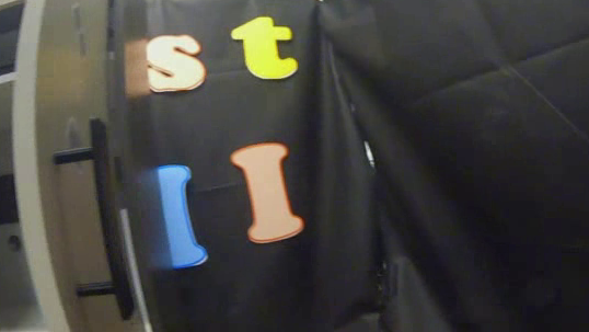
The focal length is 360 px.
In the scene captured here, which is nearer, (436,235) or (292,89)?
(436,235)

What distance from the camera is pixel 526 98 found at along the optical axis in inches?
20.53

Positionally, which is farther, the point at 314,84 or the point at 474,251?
the point at 314,84

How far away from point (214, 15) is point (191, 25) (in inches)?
3.66

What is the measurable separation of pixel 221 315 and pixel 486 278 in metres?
0.705

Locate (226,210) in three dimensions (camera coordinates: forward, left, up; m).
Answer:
(0.961, 0.190, -0.141)

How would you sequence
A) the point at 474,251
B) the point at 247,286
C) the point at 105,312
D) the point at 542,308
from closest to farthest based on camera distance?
the point at 105,312
the point at 542,308
the point at 474,251
the point at 247,286

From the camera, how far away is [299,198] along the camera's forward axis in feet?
3.422

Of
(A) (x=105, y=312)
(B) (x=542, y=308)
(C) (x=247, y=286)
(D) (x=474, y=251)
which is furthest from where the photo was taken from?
(C) (x=247, y=286)

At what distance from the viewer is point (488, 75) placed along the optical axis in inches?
23.23

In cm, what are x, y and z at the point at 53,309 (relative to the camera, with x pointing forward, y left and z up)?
(14.6, 13.2, -8.8)

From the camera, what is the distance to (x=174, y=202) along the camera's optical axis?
86.7cm

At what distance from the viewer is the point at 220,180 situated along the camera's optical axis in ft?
3.210

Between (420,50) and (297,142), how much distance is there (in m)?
0.486

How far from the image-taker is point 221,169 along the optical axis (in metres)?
0.988

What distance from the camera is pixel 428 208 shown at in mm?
860

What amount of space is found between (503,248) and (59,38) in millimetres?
810

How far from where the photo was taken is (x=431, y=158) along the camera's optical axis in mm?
824

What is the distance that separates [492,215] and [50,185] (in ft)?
2.459

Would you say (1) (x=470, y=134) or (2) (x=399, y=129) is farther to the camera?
(2) (x=399, y=129)

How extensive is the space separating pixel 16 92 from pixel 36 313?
611 mm

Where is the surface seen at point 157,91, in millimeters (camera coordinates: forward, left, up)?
(997, 410, 266)

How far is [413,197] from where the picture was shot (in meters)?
0.905
